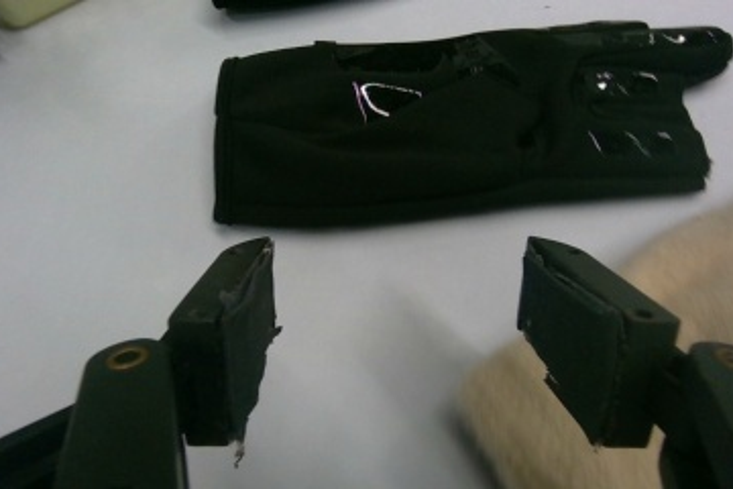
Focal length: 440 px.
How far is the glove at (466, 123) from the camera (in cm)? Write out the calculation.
True span ~ 19.0 cm
Opposite edges: (217, 142), (684, 108)
Span in the image = sqrt((684 - 217)**2 + (142 - 108)**2) = 468 px
Distance from the camera = focal length * true span / span in the image = 440 * 19.0 / 468 = 17.9 cm
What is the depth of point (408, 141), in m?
0.171
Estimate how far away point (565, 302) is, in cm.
7.8
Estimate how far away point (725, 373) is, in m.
0.058
